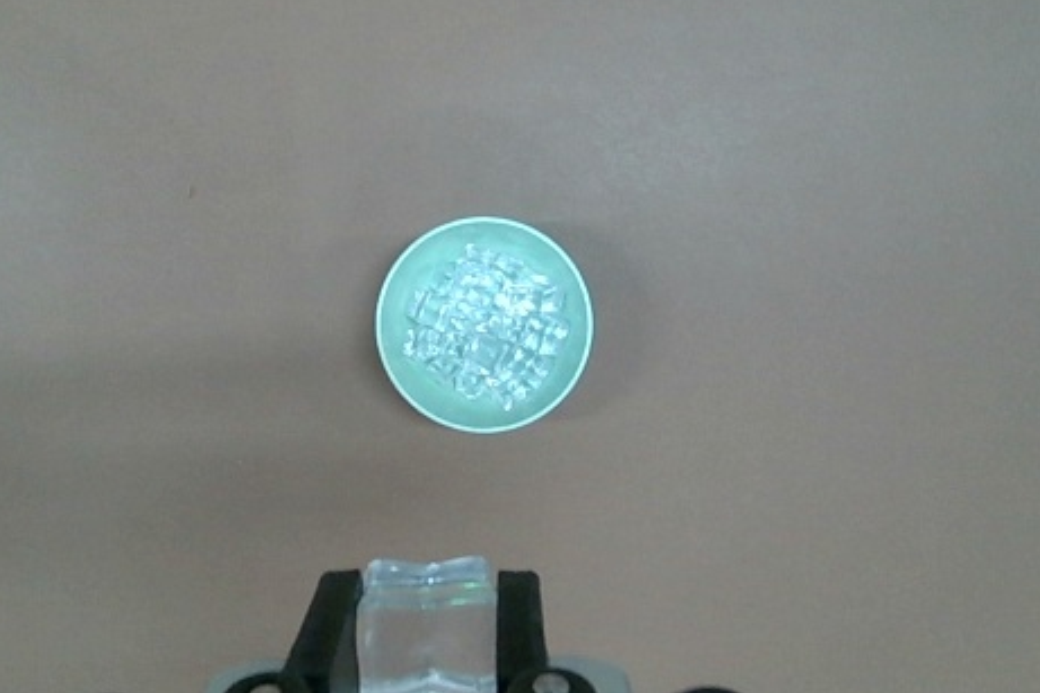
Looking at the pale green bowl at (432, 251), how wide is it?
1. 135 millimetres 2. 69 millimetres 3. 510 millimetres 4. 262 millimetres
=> 1.
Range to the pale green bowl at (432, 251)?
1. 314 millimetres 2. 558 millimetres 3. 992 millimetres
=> 2.
